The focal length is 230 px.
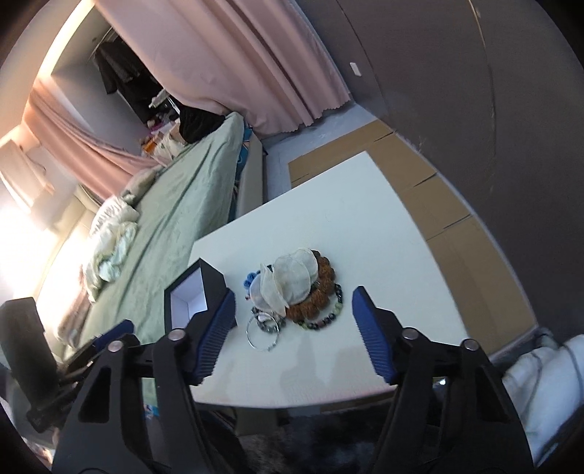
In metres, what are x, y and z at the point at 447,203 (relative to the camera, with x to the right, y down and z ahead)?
(0.565, -0.114, 0.675)

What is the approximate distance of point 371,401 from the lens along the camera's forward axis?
0.156 metres

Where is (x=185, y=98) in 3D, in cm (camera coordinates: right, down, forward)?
(-75.6, -95.6, 123.4)

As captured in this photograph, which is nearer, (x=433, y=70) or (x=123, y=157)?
(x=433, y=70)

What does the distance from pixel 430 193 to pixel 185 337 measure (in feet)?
2.955

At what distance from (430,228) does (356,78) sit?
1081 millimetres

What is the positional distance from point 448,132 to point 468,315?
56.0 centimetres

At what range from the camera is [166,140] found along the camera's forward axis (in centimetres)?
162.8

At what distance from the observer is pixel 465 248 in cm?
55.1

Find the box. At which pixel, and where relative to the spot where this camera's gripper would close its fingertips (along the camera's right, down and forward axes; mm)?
(215, 280), offset (-127, 39, 216)

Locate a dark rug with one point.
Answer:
(310,438)

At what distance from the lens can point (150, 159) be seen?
167.3 cm

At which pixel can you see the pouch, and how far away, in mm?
[292,282], 258 mm

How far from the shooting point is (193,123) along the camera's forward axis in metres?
1.373

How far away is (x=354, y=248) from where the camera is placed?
0.273 meters

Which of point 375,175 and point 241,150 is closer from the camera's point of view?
point 375,175

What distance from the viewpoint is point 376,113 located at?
1217 mm

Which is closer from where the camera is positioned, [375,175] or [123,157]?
[375,175]

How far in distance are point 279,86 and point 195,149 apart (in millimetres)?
741

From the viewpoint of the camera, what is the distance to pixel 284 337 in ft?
0.816
